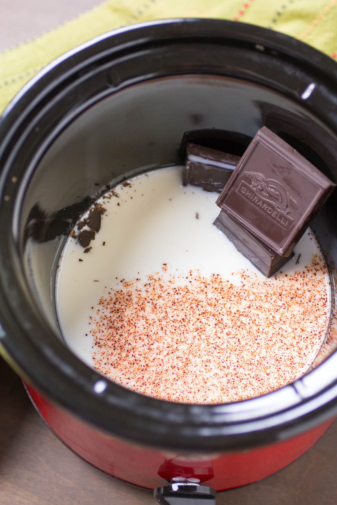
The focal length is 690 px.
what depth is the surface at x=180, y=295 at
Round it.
~32 centimetres
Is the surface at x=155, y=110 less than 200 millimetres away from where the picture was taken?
No
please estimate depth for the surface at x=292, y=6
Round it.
~36 centimetres
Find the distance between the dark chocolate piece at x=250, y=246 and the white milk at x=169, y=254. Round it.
~4 centimetres
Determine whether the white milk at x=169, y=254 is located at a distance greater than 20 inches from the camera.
No
